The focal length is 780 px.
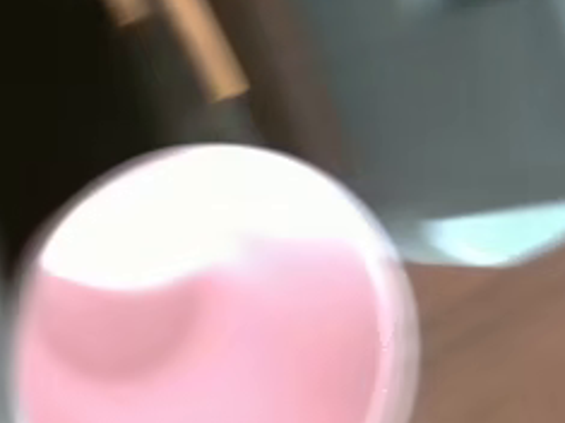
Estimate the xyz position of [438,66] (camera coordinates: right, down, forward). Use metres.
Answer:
(0.036, -0.035, 0.195)

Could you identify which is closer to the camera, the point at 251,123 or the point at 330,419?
the point at 330,419

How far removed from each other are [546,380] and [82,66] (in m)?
0.190

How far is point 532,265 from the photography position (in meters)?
0.283

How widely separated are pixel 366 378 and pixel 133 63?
11.1 centimetres

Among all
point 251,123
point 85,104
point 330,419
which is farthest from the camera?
point 251,123

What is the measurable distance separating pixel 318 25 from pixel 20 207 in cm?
9.8

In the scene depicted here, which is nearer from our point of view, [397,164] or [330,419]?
[330,419]

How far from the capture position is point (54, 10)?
0.681 ft

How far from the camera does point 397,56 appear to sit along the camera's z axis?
0.205 m

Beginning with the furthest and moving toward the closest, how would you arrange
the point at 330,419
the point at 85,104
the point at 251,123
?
the point at 251,123
the point at 85,104
the point at 330,419

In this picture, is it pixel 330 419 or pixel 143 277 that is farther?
pixel 143 277

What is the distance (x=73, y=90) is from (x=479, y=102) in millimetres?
104

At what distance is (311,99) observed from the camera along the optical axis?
23.7 centimetres

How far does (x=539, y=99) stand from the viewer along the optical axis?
0.175 m

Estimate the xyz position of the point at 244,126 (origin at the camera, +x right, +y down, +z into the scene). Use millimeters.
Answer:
(-12, -25, 232)

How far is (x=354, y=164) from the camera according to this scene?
0.780 feet

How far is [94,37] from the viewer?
0.698 ft

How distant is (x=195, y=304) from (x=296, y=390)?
5.1cm

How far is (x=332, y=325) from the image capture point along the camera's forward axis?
17.0 centimetres

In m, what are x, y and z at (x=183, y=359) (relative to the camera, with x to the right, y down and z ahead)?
(-0.027, 0.040, 0.208)

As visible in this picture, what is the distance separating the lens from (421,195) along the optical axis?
219 mm

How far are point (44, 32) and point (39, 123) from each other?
0.025 m
